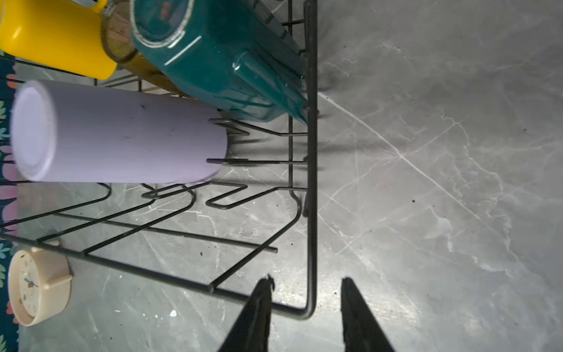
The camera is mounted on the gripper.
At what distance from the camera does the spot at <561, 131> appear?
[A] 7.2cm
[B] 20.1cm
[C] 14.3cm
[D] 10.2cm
[C]
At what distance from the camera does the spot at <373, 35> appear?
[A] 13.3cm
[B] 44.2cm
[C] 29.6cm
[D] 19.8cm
[D]
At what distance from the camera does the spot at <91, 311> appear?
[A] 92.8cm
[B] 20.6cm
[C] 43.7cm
[C]
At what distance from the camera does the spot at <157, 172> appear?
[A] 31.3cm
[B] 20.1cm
[B]
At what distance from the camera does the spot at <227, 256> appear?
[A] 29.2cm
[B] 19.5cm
[A]
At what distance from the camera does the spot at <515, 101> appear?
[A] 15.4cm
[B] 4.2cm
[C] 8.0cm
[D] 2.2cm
[A]
